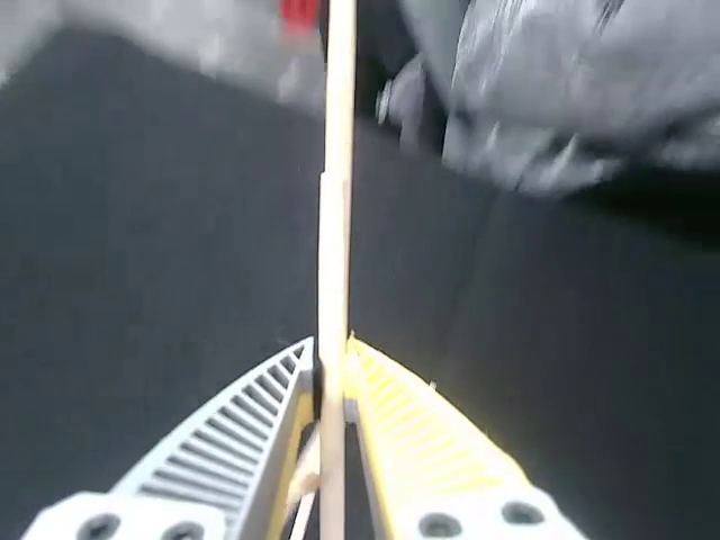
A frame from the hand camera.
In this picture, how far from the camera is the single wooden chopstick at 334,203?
13.4 centimetres
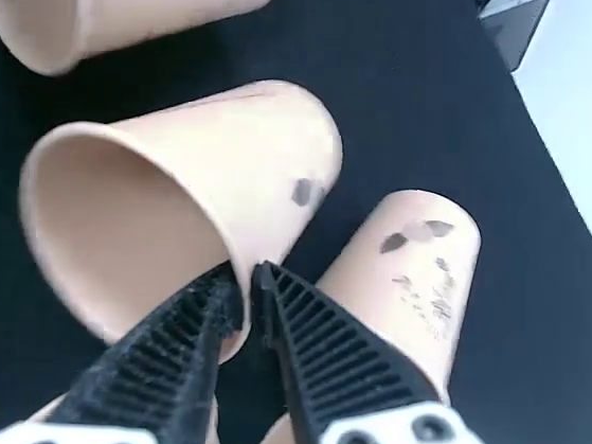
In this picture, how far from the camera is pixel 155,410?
8.6 centimetres
